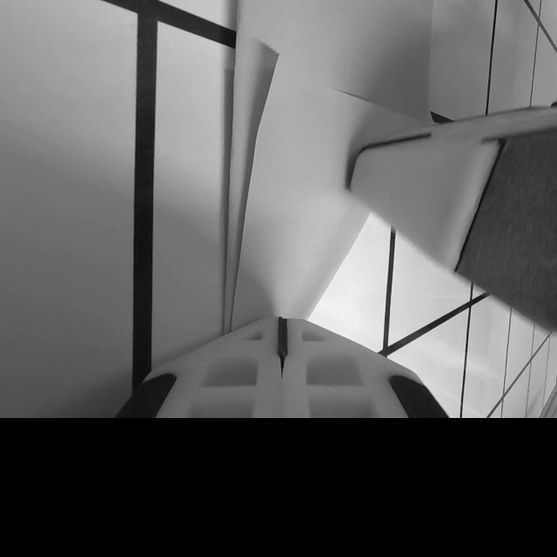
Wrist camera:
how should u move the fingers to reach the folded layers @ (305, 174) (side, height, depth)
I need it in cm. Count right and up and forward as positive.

0.7, 3.7, 2.5

